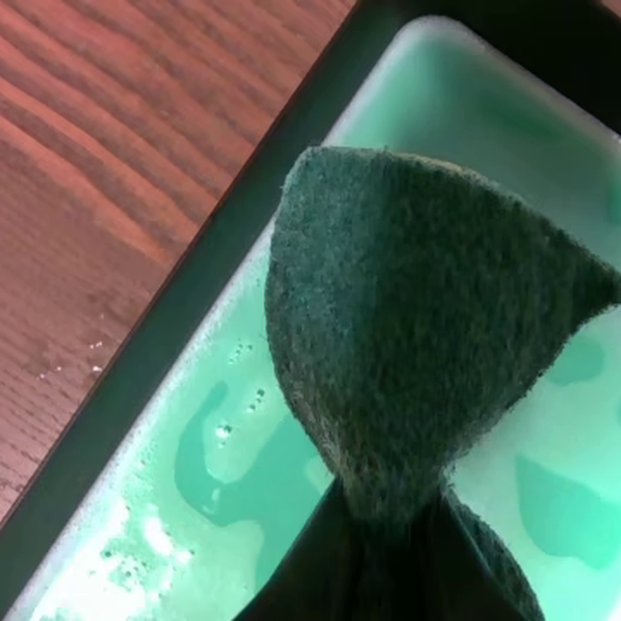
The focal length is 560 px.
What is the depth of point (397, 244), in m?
0.085
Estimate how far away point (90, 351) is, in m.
0.173
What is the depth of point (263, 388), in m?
0.178
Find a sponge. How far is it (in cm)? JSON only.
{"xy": [435, 292], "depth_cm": 8.4}
